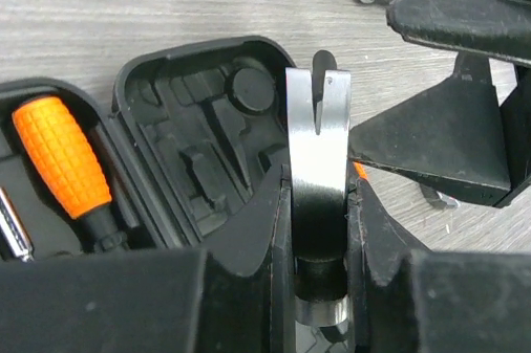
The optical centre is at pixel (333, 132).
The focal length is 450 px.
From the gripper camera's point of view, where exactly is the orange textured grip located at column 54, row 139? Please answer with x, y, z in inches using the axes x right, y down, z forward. (-5.5, 0.1, 8.8)
